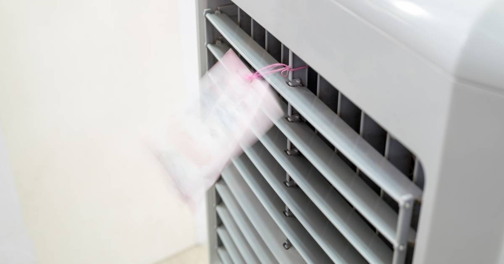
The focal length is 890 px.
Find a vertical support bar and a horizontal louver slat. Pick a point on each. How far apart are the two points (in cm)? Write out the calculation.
Vertical support bar: pixel (290, 109), depth ≈ 80.3 cm
Horizontal louver slat: pixel (322, 116), depth ≈ 73.6 cm
Offset across the image ≈ 2.5 cm
Depth offset = 80.3 - 73.6 = 6.7 cm
Distance = sqrt(offset across the image^2 + depth offset^2) = sqrt(2.5^2 + 6.7^2) = 7.2 cm
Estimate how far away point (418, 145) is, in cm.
62.2
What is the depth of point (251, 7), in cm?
80.7
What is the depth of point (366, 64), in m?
0.648
